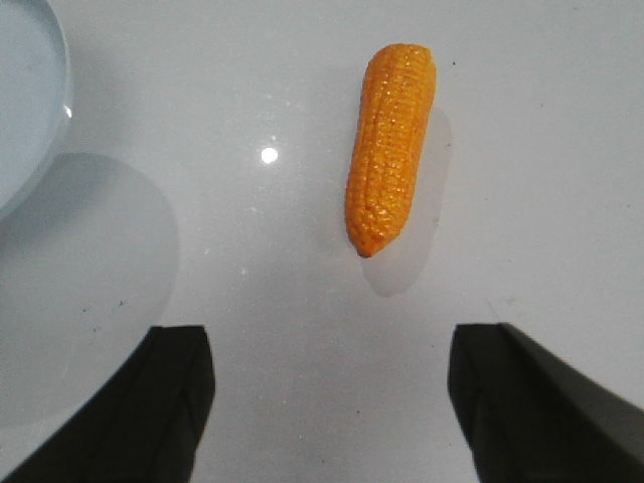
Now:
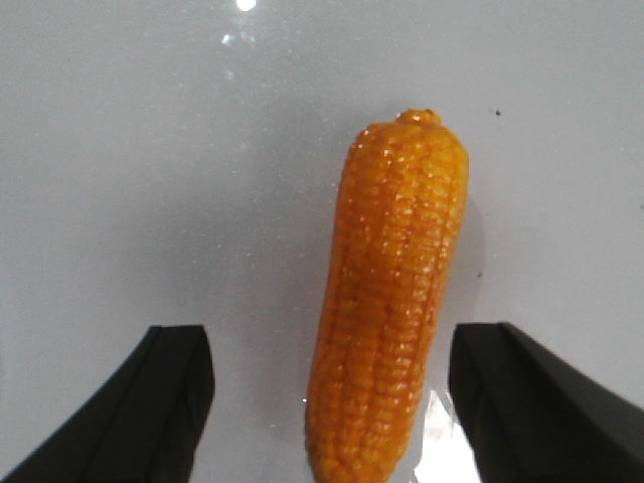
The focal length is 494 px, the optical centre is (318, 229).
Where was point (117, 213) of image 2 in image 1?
[227, 125]
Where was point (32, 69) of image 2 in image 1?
[182, 56]
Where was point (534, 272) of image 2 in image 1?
[482, 141]
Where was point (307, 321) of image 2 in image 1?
[344, 176]
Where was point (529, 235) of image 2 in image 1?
[478, 123]
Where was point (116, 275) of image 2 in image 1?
[225, 157]
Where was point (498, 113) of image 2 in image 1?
[454, 63]
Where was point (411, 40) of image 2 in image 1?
[402, 33]
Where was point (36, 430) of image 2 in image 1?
[167, 246]
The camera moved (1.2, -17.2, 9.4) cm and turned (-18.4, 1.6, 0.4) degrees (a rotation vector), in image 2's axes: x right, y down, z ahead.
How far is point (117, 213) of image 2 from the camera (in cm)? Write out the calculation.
In image 1: (227, 125)
Lens distortion: small
Without the rotation = (227, 125) rotated by (18.4, -1.6, -0.4) degrees = (198, -60)
Disparity in y = -60 - 213 = -273 px
Pixels from centre = -60 - 229 = -289 px
Depth = (focal length * move down - pixels from centre * move ahead) / disparity = (494 * (-17.2) - (-289) * 9.4) / (-273) = (-8496.8 - (-2716.6)) / (-273) = -5780.2 / (-273) = 21.2 cm
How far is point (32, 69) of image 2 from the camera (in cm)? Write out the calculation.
In image 1: (182, 56)
Lens distortion: small
Without the rotation = (182, 56) rotated by (18.4, -1.6, -0.4) degrees = (137, -154)
Disparity in y = -154 - 69 = -223 px
Pixels from centre = -154 - 229 = -383 px
Depth = (focal length * move down - pixels from centre * move ahead) / disparity = (494 * (-17.2) - (-383) * 9.4) / (-223) = (-8496.8 - (-3600.2)) / (-223) = -4896.6 / (-223) = 22.0 cm
